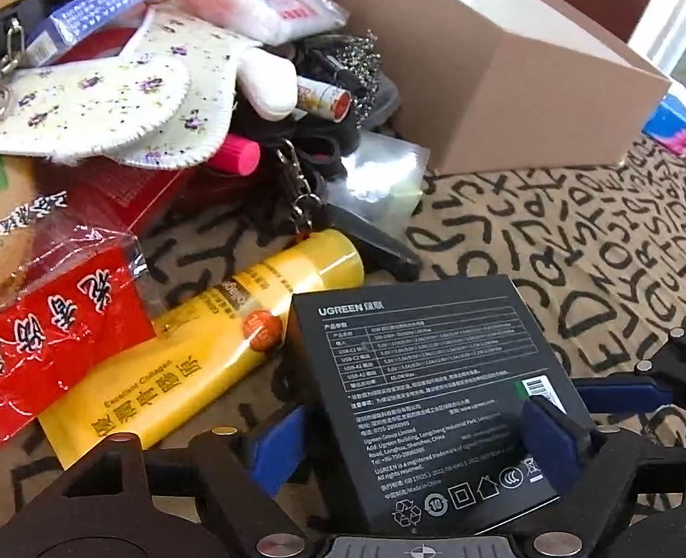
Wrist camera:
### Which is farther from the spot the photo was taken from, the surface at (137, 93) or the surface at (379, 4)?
surface at (379, 4)

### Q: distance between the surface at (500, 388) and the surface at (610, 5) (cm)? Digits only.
82.7

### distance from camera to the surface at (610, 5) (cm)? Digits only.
64.0

